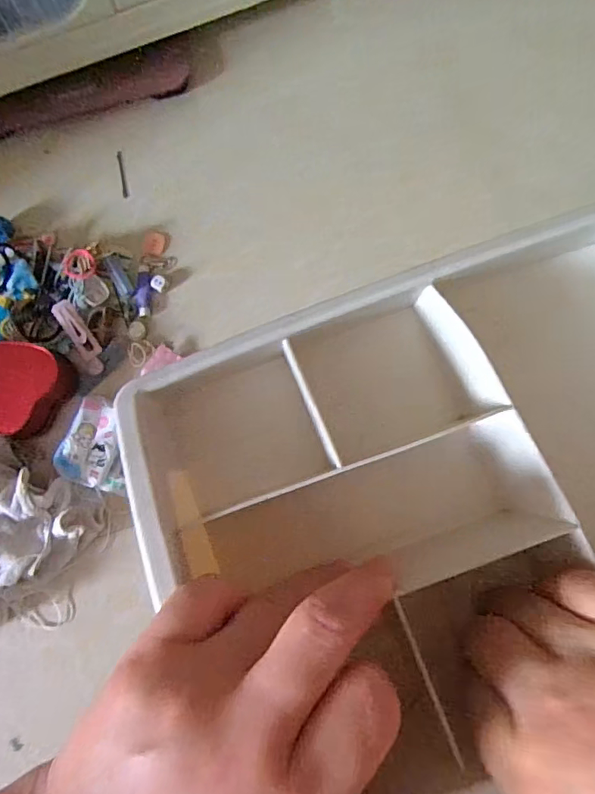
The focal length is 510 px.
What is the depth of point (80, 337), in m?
0.503
